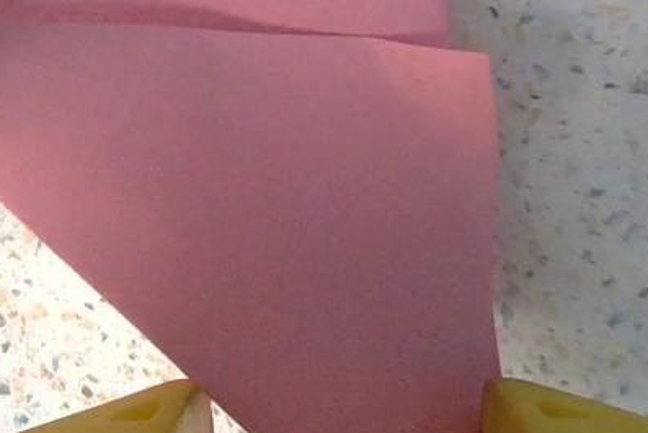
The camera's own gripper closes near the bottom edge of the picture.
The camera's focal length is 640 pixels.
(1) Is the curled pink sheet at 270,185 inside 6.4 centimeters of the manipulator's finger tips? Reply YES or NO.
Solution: YES
